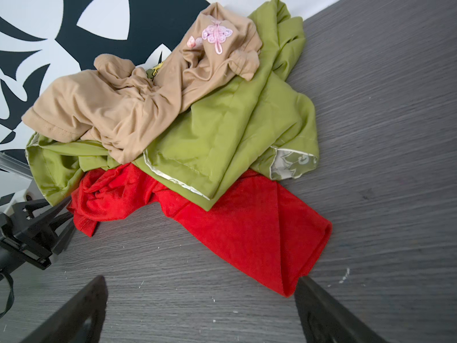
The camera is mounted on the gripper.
Is the red cloth at <262, 229> down or up from the beige cloth at <106, 104> as it appears in the image?
A: up
B: down
B
Horizontal centring check: should the beige cloth at <106, 104> move left or right, with the camera held still?
A: right
B: left
A
On screen, must the red cloth at <262, 229> move down or up to reach the olive-green cloth at <250, 125>?
A: up
B: down
A
Getting the beige cloth at <106, 104> to the olive-green cloth at <250, 125> means moving it which way on screen, right or left?
A: left
B: right
B
Quick one: in the image, is the red cloth at <262, 229> right of the beige cloth at <106, 104> or left of it?
A: left
B: right
B
